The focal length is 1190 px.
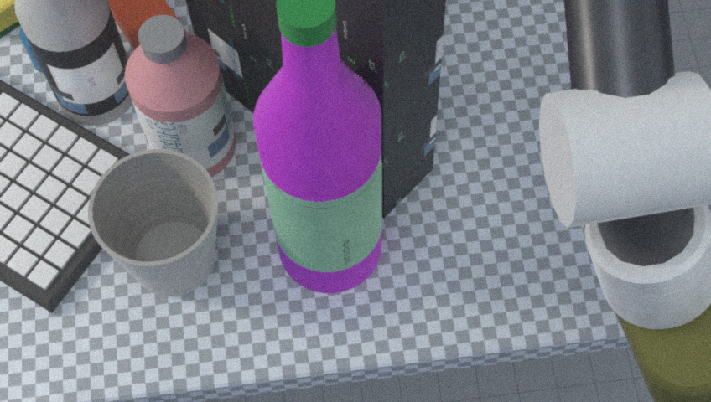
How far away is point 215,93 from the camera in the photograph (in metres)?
0.820

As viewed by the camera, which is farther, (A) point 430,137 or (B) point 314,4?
(A) point 430,137

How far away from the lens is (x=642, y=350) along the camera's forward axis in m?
0.608

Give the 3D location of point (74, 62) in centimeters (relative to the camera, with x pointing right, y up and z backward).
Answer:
(-19.9, 9.8, -84.1)

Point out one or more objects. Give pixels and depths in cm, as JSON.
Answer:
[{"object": "bottle", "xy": [180, 94], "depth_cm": 79.9}, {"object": "cup", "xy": [158, 219], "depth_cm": 87.2}]

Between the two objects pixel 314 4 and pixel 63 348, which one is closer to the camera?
pixel 314 4

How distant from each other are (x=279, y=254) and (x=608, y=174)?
0.402 metres

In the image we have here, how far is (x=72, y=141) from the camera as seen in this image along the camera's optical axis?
2.938 ft

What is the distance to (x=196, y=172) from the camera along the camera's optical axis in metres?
0.811

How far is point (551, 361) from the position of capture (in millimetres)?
1501

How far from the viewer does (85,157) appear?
2.918 feet

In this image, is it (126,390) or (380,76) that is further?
(126,390)

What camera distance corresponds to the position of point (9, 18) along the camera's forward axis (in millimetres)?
947

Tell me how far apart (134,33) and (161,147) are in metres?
0.123

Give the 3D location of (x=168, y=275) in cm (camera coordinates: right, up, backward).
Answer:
(-12.6, -5.1, -80.2)

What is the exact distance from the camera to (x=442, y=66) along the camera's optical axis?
0.937 m

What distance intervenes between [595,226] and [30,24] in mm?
430

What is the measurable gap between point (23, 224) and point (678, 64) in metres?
1.102
